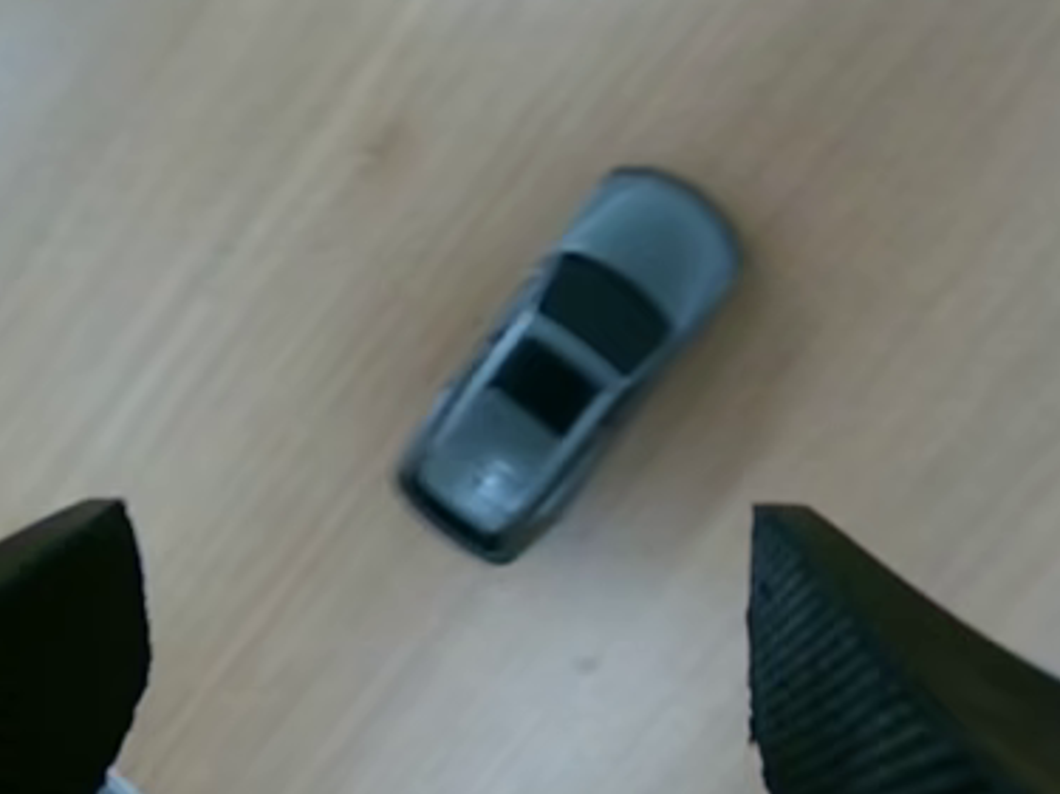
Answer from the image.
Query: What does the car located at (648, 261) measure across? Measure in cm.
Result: 2.5 cm
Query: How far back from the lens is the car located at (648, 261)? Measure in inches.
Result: 6.8 in
